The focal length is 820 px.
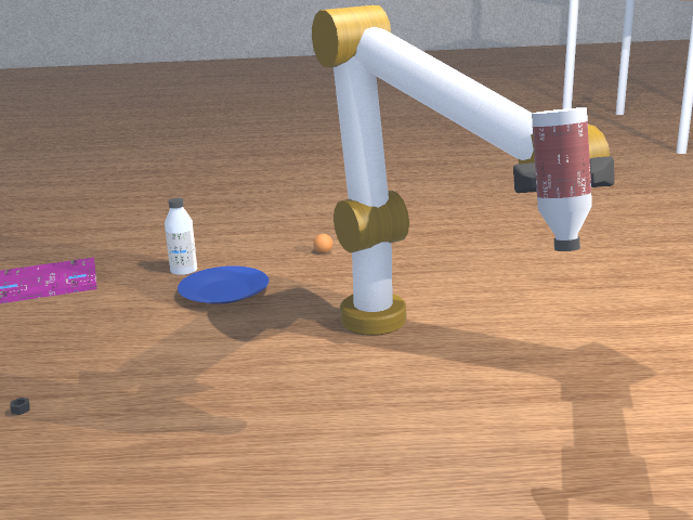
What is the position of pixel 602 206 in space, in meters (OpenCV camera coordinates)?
(0.625, -0.131, 2.002)

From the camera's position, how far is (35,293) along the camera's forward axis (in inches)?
63.07

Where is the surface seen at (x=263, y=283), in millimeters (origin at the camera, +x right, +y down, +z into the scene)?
(-162, 46, 1598)

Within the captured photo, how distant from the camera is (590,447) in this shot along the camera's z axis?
1094mm

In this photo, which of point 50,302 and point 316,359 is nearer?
point 316,359

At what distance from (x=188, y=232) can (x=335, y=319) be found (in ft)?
1.294

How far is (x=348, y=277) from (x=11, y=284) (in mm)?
682

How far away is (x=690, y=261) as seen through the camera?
1.667 meters

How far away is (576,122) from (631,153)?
1633 millimetres

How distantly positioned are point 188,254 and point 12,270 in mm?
382

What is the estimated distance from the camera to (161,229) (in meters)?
1.959

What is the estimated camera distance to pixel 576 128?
925 mm

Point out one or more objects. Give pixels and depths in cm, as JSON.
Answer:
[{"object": "bottle", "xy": [562, 172], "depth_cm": 93.3}, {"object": "plate", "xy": [223, 284], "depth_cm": 162.9}, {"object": "nut", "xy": [20, 405], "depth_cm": 121.2}]

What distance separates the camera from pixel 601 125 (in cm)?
278.0

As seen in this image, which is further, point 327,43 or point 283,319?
point 283,319

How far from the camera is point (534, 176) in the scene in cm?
98.3

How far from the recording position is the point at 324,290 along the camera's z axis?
1594 mm
